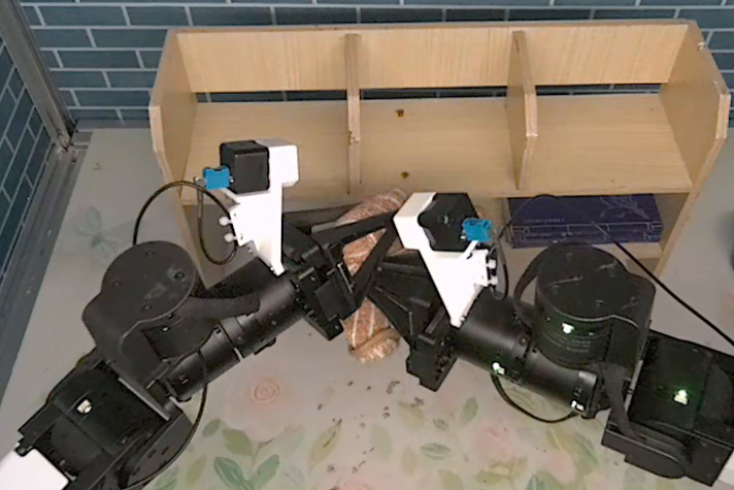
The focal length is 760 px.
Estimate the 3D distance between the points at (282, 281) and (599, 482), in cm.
53.7
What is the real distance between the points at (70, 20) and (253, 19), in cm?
26.8
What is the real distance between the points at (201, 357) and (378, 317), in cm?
14.6
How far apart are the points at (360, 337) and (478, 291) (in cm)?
10.3
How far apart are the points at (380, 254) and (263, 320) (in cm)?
10.1
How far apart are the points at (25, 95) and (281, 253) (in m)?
0.833
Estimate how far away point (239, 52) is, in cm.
83.5
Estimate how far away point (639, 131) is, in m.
0.886
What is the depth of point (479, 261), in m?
0.512
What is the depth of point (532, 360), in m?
0.516
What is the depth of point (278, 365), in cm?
96.4
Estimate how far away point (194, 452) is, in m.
0.892
